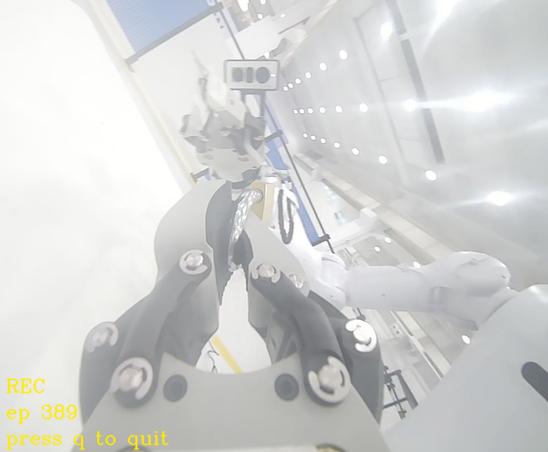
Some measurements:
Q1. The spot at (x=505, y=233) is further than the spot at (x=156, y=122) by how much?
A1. 220 cm

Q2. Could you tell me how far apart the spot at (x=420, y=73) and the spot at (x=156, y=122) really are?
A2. 443 cm

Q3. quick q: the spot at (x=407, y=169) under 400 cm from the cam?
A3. no

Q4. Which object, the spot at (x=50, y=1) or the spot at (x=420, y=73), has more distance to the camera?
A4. the spot at (x=420, y=73)

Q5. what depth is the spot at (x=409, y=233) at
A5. 595 cm

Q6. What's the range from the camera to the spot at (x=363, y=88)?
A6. 580 cm

